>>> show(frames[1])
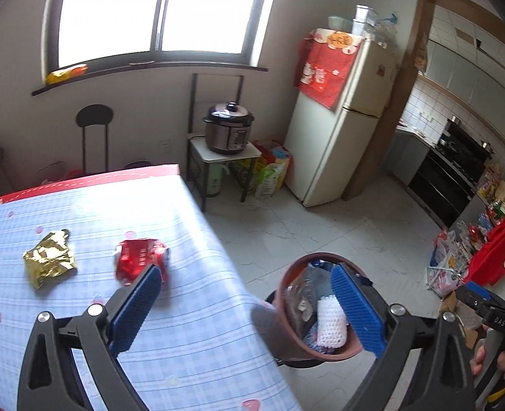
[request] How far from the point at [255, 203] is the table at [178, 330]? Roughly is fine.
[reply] I'd say 1.4 m.
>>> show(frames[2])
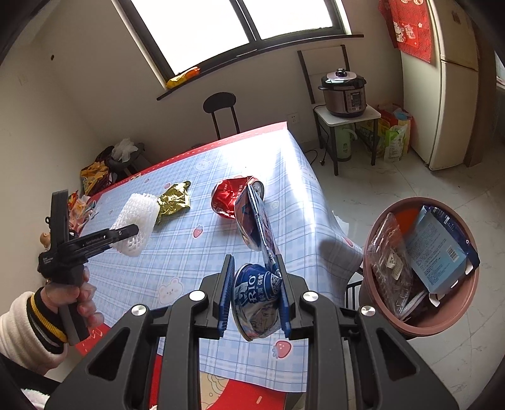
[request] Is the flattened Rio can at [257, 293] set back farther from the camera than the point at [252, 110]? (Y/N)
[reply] N
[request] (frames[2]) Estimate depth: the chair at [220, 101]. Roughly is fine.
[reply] 1.1 m.
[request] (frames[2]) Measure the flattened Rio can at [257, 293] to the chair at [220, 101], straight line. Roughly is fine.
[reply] It comes to 1.2 m.
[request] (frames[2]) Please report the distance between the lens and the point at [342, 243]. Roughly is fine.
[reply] Maybe 0.3 m.
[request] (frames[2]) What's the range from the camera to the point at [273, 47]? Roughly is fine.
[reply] About 0.9 m from the camera.
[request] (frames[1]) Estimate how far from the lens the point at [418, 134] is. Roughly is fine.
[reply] 2.2 m from the camera.
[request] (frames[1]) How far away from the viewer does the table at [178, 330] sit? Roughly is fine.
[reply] Estimated at 0.3 m.
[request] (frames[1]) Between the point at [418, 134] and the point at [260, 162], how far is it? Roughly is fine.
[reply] Just about 2.5 m.
